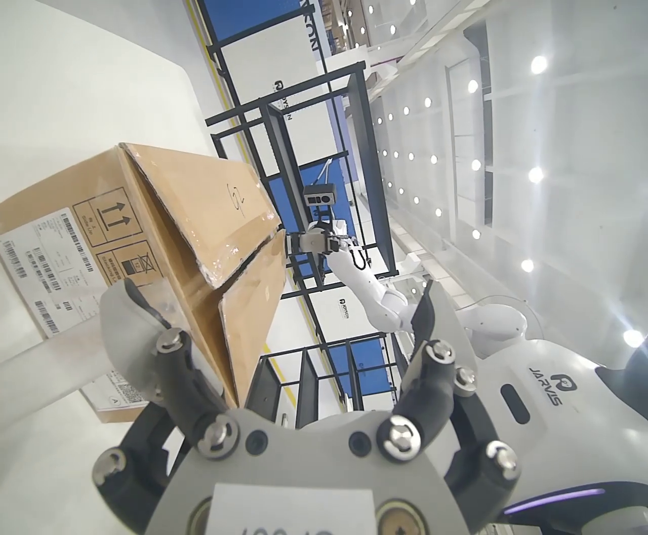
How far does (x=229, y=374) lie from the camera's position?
222 mm

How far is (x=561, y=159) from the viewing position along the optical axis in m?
3.22

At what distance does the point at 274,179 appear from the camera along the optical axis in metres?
2.98

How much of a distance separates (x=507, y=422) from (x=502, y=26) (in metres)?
5.34

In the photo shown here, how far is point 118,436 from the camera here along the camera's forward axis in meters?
0.25

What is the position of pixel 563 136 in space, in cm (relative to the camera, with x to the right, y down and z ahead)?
(355.9, -189.6, 307.0)

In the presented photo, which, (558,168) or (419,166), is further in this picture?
(419,166)

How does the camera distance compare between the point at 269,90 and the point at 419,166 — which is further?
the point at 419,166

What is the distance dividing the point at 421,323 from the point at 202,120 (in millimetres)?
764

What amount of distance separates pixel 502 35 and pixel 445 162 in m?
2.21

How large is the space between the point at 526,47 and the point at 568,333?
14.763ft

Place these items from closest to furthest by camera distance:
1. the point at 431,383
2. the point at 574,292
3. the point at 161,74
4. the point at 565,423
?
the point at 431,383
the point at 565,423
the point at 161,74
the point at 574,292

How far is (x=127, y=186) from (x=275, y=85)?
3.09 meters

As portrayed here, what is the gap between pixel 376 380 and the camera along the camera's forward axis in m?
3.59

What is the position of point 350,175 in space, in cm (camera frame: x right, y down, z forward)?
(49.6, -117.3, 292.3)

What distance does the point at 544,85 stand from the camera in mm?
3008

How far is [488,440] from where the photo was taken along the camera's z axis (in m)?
0.07

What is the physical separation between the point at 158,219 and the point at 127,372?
13.6cm

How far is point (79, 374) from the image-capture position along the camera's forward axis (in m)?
0.14

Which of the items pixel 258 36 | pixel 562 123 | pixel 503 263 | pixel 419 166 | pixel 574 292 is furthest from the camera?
pixel 419 166

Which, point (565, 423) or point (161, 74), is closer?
point (565, 423)

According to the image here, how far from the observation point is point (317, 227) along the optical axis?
1.854 ft

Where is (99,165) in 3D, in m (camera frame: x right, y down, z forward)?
(-0.145, -0.073, 0.158)
